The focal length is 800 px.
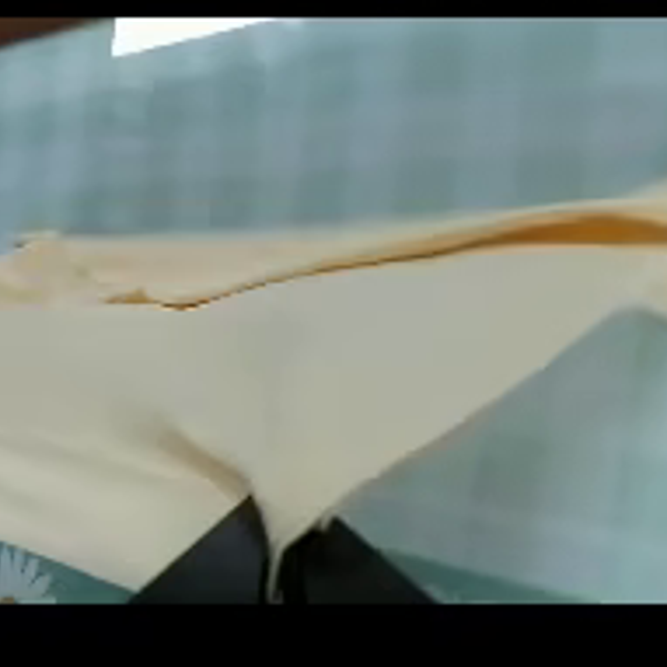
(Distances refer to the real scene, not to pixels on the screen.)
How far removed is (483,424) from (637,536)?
0.307 ft

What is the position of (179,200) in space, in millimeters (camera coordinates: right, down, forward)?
(-117, -101, 603)

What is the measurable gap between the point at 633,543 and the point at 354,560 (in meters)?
0.31

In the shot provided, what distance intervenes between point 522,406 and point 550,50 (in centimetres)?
19.6

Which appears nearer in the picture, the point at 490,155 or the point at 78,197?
the point at 490,155

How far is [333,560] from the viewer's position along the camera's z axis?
0.487 feet

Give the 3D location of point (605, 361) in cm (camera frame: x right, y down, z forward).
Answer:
(14.0, 1.5, 42.6)

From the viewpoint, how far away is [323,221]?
0.53 metres

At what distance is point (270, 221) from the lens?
555 millimetres

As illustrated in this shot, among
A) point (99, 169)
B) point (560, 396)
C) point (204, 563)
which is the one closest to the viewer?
point (204, 563)

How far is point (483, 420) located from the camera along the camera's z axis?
45.1 cm

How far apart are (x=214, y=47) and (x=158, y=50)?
5.8cm

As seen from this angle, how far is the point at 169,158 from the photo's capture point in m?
0.61

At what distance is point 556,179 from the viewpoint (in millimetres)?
455

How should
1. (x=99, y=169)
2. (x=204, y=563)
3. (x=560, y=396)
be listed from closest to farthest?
(x=204, y=563), (x=560, y=396), (x=99, y=169)

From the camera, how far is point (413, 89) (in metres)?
0.50

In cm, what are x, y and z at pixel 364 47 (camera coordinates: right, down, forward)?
(2.0, -18.2, 51.8)

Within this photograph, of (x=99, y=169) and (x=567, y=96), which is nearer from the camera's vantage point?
(x=567, y=96)

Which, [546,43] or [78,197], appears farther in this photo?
[78,197]

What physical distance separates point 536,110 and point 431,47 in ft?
0.26

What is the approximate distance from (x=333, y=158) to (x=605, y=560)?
293 mm

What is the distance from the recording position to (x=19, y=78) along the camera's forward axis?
0.69 m

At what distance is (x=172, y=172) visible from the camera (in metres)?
0.61
